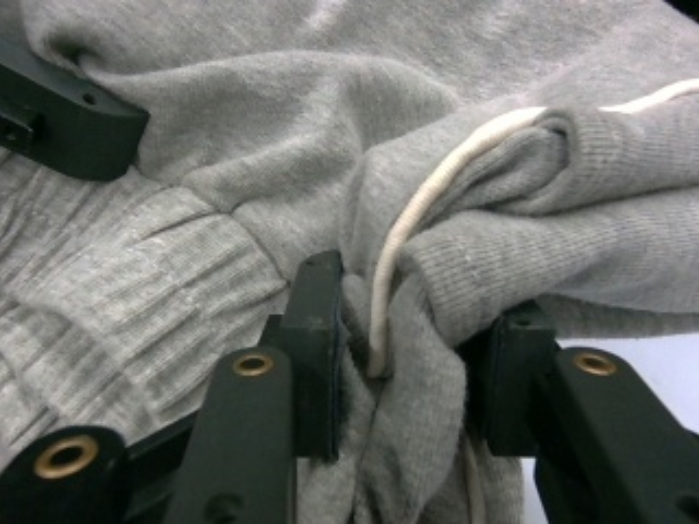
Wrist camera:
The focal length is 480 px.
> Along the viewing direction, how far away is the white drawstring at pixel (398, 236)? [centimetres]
I'd estimate 7.6 cm.
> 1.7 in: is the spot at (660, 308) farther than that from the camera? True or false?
True
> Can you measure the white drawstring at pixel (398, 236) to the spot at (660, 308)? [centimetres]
Around 5.0 cm, point to point.
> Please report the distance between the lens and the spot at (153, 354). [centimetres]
The depth is 9.3 cm.
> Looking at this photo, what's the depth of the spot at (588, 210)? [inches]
It's about 2.9 in away.
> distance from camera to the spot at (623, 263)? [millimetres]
74 mm, roughly.
